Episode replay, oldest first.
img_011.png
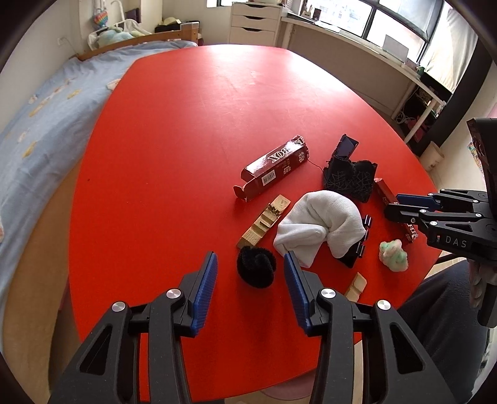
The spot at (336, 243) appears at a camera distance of 11.3 cm.
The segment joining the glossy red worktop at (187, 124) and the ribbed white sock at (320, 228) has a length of 18.7 cm.
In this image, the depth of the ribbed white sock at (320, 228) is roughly 11.9 cm.
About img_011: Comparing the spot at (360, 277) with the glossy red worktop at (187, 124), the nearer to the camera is the spot at (360, 277).
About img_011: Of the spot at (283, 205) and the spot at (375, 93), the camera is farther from the spot at (375, 93).
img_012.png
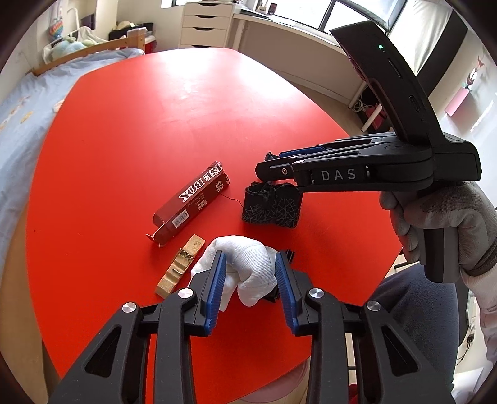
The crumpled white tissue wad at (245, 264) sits 11.2 cm from the camera.
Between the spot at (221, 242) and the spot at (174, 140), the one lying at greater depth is the spot at (174, 140).
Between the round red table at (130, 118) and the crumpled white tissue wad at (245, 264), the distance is 25.9 cm.
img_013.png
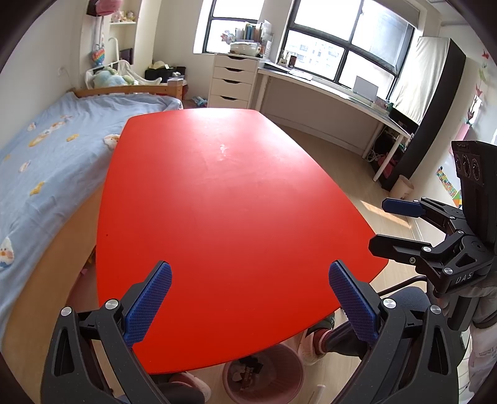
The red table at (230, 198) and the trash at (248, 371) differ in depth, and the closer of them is the red table.
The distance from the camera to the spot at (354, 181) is 146.4 cm.
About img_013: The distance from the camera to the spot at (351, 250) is 31.9 cm.
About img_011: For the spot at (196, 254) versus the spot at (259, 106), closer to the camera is the spot at (196, 254).
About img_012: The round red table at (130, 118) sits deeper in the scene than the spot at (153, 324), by 15.1 cm.
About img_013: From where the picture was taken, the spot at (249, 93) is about 127.9 cm away.
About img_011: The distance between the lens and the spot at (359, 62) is 118.4 cm.
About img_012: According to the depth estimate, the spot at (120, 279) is 12.2 cm from the camera.
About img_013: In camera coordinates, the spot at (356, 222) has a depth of 37.4 cm.
